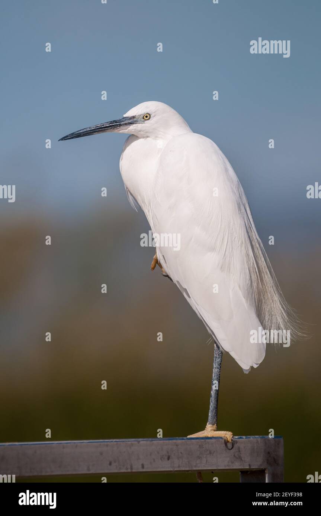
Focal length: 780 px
In camera coordinates, the white bird has a depth of 91.0 cm.
